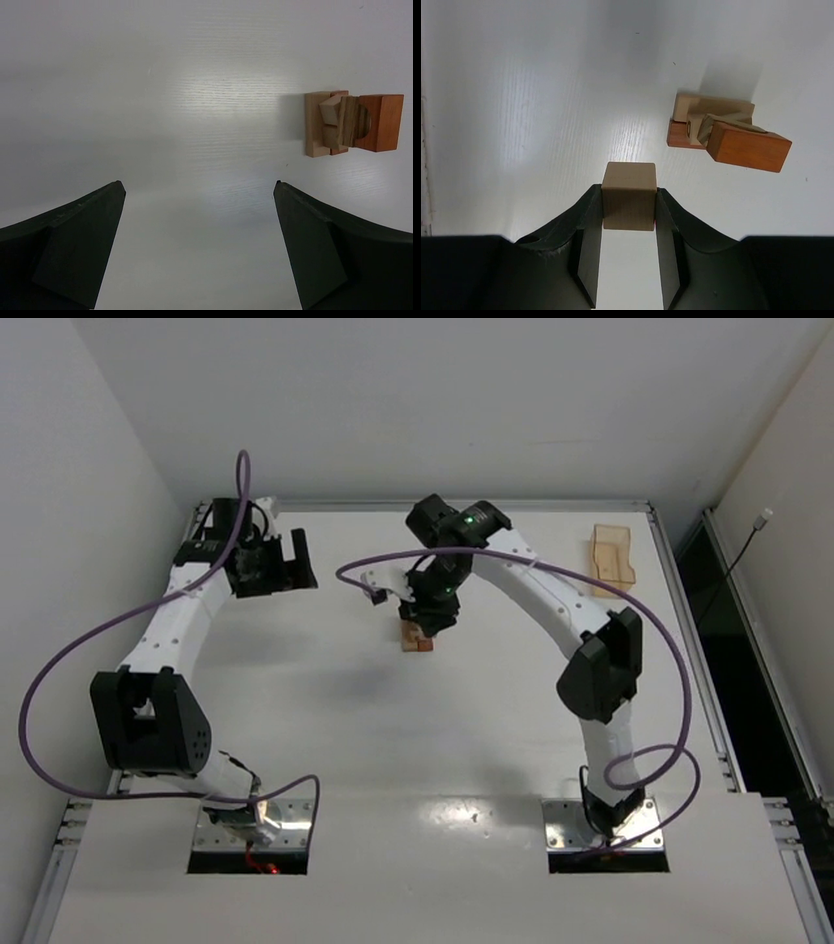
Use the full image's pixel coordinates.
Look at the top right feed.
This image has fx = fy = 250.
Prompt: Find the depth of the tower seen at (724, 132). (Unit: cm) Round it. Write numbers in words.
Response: Twenty-one centimetres.

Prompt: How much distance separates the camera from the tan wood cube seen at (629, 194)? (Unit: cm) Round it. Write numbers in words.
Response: Thirteen centimetres.

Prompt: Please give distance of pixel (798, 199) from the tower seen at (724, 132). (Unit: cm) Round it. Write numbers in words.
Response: Twenty-two centimetres.

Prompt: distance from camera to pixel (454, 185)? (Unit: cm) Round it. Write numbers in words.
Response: Thirty-four centimetres.

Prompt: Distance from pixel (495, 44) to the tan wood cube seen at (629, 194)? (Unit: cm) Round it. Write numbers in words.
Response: Twenty-five centimetres.

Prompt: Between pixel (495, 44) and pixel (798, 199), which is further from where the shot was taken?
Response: Pixel (798, 199).

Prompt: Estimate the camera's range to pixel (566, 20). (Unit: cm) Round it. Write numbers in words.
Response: Twenty-seven centimetres.

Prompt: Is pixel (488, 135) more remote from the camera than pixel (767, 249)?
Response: Yep.

